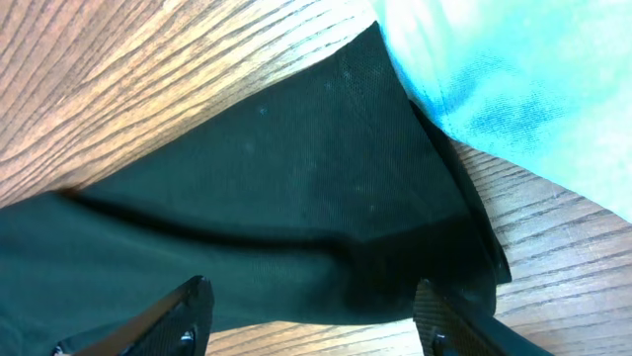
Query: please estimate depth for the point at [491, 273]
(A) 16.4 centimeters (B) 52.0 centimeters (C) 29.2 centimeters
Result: (A) 16.4 centimeters
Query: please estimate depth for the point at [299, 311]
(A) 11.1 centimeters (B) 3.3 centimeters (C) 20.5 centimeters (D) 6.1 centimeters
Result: (C) 20.5 centimeters
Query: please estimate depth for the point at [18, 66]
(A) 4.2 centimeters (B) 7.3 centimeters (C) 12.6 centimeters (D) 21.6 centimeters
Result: (D) 21.6 centimeters
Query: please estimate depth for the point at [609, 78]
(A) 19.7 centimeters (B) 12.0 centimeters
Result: (B) 12.0 centimeters
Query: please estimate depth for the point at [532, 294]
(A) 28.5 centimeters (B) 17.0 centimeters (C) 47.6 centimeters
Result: (B) 17.0 centimeters
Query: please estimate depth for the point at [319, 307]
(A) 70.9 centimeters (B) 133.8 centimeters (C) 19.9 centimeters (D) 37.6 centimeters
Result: (C) 19.9 centimeters
